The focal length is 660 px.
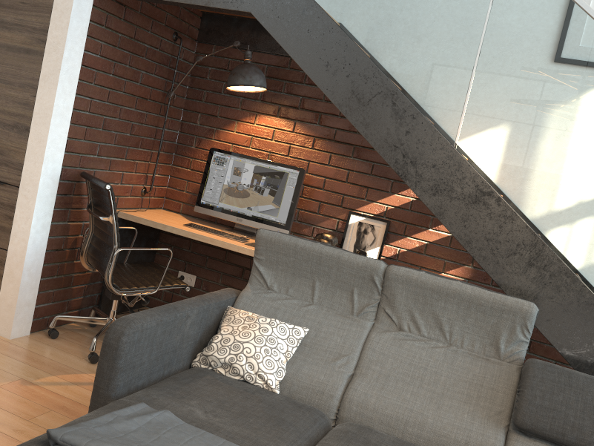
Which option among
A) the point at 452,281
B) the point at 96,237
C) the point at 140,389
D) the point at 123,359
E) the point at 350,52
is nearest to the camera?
the point at 123,359

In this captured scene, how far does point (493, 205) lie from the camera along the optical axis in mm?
2921

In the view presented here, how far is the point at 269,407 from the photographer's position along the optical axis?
2.51m

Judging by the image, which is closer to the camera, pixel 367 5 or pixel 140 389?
pixel 140 389

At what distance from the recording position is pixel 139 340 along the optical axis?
2.37 m

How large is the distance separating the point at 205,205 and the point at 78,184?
0.95 meters

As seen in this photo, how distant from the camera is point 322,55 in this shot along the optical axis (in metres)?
3.16

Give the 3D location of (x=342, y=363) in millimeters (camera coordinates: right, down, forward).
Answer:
(197, 607, 2856)

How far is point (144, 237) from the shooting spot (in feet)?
15.3

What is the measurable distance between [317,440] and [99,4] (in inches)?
104

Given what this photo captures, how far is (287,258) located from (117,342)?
1031 millimetres

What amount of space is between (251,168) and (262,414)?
2.29 meters

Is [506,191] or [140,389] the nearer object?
[140,389]

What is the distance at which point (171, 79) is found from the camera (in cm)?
453

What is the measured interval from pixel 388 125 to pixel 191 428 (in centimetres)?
165

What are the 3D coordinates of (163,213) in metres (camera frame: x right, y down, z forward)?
(-0.95, -0.07, 4.65)

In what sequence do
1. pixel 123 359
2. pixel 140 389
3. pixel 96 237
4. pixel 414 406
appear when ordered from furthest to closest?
pixel 96 237, pixel 414 406, pixel 140 389, pixel 123 359

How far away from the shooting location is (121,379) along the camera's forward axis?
2.32 metres

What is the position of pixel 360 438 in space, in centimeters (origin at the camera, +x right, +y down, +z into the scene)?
(23, 79, 243)

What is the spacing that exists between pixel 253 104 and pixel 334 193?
86 centimetres

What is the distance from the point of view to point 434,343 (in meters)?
2.88

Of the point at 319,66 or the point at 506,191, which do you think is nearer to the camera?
the point at 506,191

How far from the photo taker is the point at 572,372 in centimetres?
267
